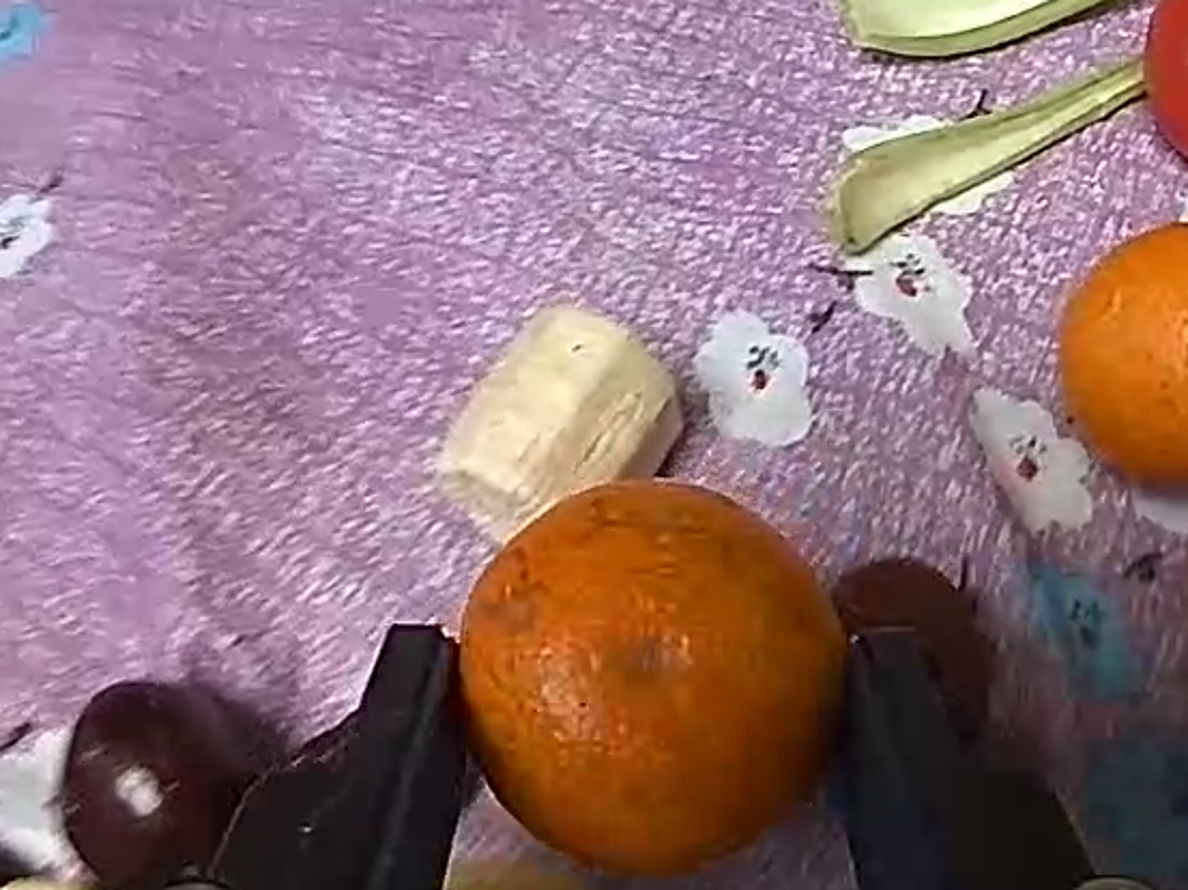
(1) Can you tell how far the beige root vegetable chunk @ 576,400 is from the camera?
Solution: 0.165 meters.
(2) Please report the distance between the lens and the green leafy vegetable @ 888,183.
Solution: 0.202 meters.
